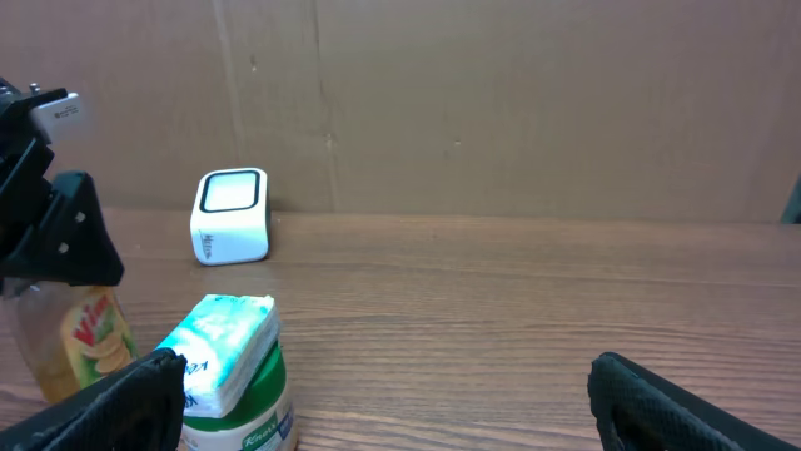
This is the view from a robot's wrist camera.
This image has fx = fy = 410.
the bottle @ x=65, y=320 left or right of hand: left
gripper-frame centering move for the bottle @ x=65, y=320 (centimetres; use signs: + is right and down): (-20.9, 8.9)
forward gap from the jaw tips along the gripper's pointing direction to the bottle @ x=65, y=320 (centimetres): 13.1
